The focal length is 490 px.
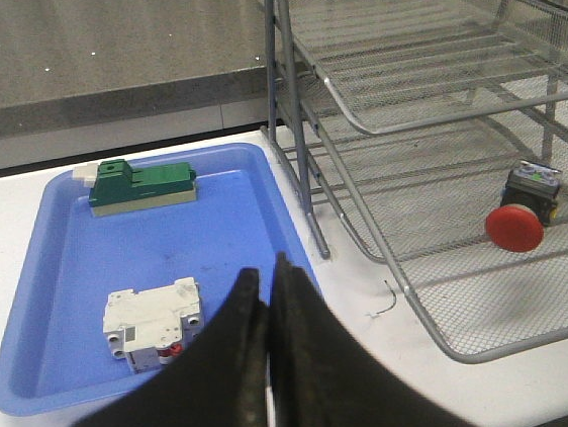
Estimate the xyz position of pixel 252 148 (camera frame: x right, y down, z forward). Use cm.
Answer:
(-4.0, -8.2, 61.7)

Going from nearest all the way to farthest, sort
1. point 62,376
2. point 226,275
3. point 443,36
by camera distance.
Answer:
point 62,376, point 226,275, point 443,36

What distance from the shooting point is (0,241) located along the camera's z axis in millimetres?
547

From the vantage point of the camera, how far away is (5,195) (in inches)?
24.33

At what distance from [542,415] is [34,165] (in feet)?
2.084

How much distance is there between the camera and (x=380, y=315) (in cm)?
44.0

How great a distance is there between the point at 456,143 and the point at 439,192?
0.361ft

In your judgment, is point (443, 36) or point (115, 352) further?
point (443, 36)

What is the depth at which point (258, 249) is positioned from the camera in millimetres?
508

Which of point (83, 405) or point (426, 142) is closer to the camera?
point (83, 405)

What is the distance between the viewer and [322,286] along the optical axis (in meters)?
0.468

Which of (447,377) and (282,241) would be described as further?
(282,241)

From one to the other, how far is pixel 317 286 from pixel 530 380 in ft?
0.577

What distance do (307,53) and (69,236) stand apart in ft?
1.066

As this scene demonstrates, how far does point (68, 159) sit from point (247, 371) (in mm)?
670

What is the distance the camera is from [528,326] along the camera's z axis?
0.419 meters

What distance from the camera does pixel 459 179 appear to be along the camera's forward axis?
576 millimetres

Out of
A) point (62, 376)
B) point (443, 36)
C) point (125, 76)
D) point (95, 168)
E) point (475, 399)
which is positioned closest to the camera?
point (475, 399)

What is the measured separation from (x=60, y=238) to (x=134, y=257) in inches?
3.57

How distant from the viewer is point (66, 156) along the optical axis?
26.39 inches

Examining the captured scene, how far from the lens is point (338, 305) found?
17.72 inches

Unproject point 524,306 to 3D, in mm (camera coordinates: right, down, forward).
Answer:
(205, 79, 436)

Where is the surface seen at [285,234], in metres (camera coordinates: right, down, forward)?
(0.001, 0.020, 0.482)
